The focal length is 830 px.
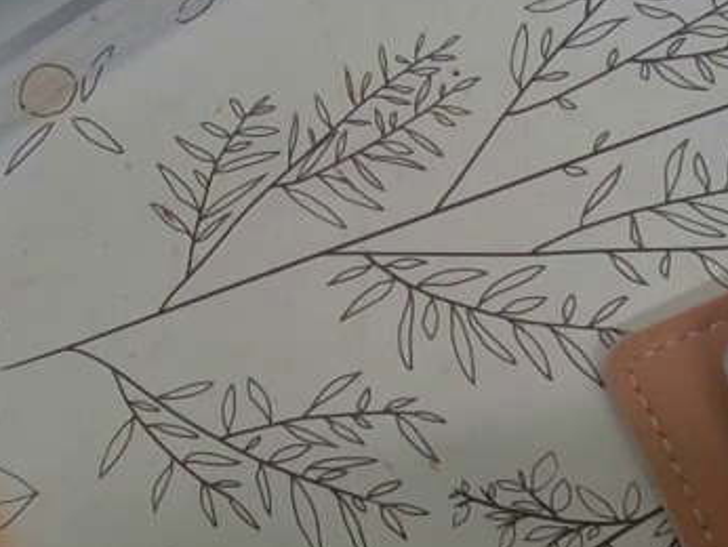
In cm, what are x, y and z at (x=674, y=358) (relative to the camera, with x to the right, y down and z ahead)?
(3.9, 1.1, 10.4)

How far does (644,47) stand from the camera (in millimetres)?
113

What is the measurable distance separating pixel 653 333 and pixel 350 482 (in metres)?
0.043

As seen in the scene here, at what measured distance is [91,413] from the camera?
4.44 inches

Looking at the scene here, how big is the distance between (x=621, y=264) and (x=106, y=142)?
0.074 metres

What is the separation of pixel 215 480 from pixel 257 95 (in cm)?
5.4

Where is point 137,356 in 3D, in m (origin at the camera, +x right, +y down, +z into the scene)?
(-0.031, 0.012, 0.114)

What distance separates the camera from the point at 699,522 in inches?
3.88

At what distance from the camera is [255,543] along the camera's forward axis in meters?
0.106

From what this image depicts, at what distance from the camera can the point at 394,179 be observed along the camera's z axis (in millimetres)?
114

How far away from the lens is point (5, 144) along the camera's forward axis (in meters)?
0.123

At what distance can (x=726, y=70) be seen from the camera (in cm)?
11.1

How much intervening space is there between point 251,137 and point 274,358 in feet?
0.104

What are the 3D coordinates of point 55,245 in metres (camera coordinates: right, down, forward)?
(-0.044, -0.004, 0.118)

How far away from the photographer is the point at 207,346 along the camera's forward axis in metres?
0.113

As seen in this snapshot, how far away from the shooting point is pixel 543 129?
113 mm

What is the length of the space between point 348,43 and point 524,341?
0.161ft
